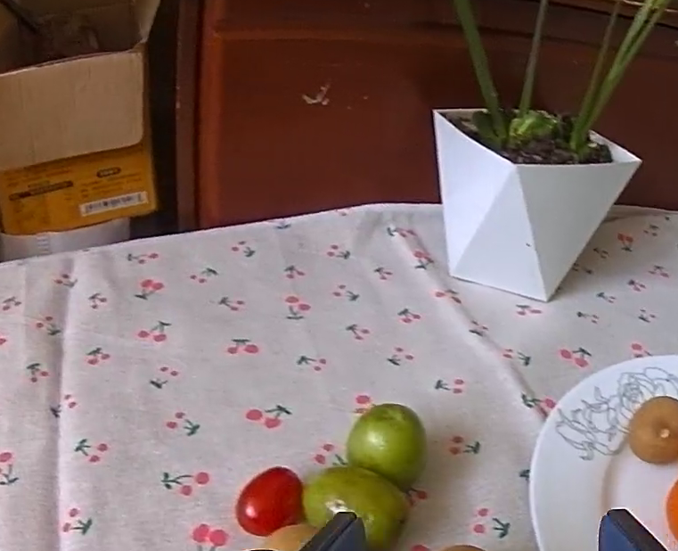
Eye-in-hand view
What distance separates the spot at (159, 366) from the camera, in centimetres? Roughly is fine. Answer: Approximately 29 centimetres.
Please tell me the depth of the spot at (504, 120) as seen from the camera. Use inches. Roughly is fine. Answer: Approximately 13 inches.
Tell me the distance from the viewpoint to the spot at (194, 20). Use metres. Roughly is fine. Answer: Approximately 0.33 metres.
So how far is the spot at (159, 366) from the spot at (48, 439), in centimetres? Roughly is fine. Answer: Approximately 6 centimetres.
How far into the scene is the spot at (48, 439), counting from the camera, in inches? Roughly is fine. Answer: Approximately 10 inches.
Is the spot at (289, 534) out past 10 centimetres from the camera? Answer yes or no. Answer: Yes.
